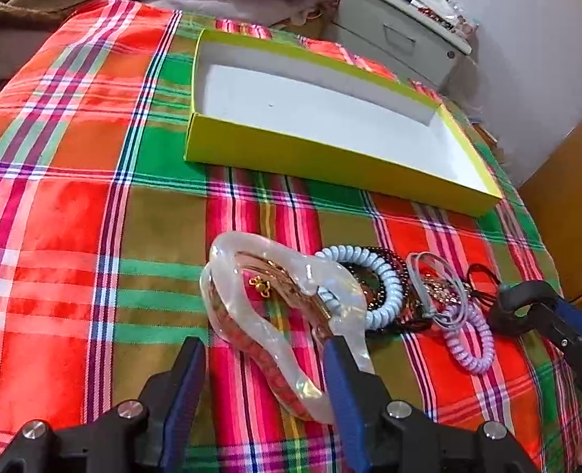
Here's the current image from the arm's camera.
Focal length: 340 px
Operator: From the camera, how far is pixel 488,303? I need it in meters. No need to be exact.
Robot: 0.23 meters
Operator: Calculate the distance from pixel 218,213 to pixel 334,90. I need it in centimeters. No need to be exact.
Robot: 21 centimeters
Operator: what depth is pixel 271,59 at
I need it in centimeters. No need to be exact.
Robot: 28 centimeters
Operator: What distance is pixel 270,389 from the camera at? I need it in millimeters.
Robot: 133 millimeters
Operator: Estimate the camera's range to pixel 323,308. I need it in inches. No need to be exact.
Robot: 5 inches
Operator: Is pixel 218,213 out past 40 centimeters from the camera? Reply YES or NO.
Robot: NO
